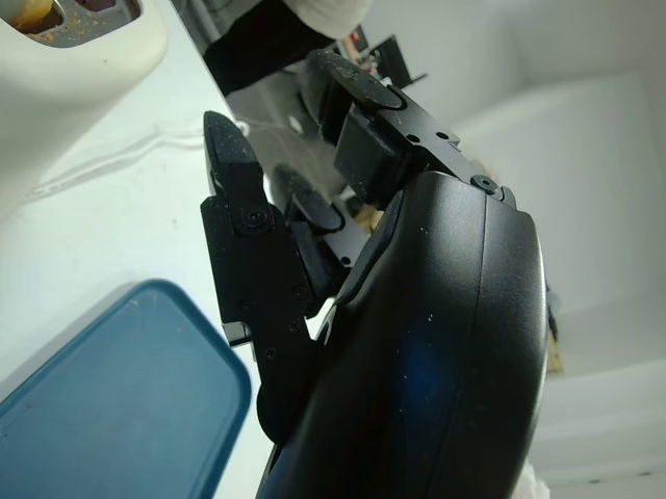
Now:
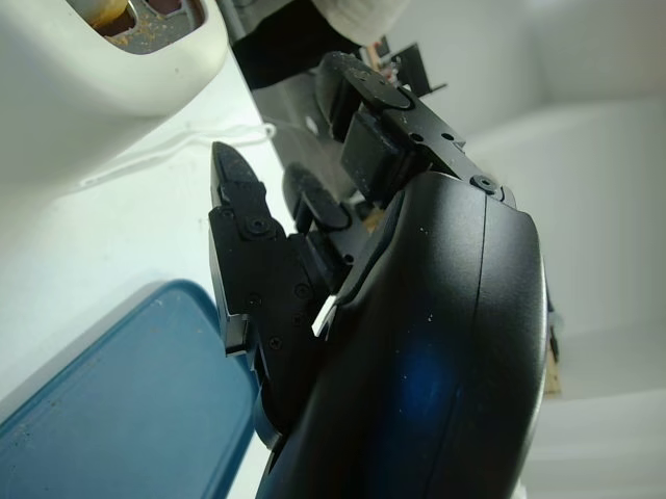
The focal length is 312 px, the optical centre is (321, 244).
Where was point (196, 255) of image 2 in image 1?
[171, 254]
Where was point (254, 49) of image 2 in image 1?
[229, 50]
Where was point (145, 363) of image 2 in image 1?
[122, 362]
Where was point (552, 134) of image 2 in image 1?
[534, 116]
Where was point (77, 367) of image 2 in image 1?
[51, 369]
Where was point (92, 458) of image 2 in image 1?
[72, 457]
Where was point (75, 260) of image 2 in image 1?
[43, 265]
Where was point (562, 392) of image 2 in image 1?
[564, 370]
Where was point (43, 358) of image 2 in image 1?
[15, 361]
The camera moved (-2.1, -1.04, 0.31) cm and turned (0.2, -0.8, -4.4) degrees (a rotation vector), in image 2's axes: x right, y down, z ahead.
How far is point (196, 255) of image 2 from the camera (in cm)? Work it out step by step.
Match in image 1: (171, 254)
Lens distortion: small
Corrected for the turn = (171, 254) rotated by (-0.2, 0.8, 4.4) degrees = (176, 244)
Shift in x = 176 - 196 = -20 px
Pixels from centre = 176 - 321 = -145 px
Depth = (focal length * move right - pixels from centre * move ahead) / shift = (312 * (-2.1) - (-145) * 0.31) / (-20) = (-655.2 - (-44.95)) / (-20) = -610.25 / (-20) = 30.5 cm
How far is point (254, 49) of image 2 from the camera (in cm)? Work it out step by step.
Match in image 1: (229, 50)
Lens distortion: small
Corrected for the turn = (229, 50) rotated by (-0.2, 0.8, 4.4) degrees = (249, 46)
Shift in x = 249 - 254 = -5 px, too small to triangulate
Estimated depth: about 105.4 cm
